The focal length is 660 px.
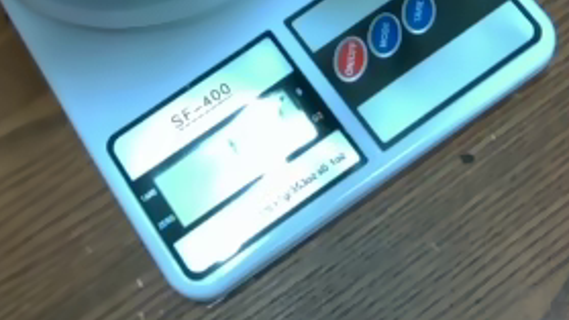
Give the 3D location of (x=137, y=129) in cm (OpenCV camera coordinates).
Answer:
(-4.9, -1.0, 22.1)

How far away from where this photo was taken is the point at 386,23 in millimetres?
224

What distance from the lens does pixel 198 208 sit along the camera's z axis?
0.214 m

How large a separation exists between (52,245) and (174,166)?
0.056 m

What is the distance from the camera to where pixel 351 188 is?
0.213 m

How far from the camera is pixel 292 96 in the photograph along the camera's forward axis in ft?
0.722

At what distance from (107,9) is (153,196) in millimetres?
65

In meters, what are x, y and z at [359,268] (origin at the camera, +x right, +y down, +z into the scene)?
(0.024, 0.035, 0.220)

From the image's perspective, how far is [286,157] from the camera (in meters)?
0.216

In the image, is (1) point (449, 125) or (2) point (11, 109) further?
(2) point (11, 109)

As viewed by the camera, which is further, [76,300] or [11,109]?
[11,109]

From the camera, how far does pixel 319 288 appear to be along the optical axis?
22.0cm

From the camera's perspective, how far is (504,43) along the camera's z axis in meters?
0.220

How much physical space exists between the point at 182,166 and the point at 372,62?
2.82 inches

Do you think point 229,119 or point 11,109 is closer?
point 229,119

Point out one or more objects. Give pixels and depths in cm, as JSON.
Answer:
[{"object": "scale", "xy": [421, 35], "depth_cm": 22.2}]

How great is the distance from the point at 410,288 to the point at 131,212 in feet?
0.304

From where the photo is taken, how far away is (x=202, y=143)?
218 millimetres
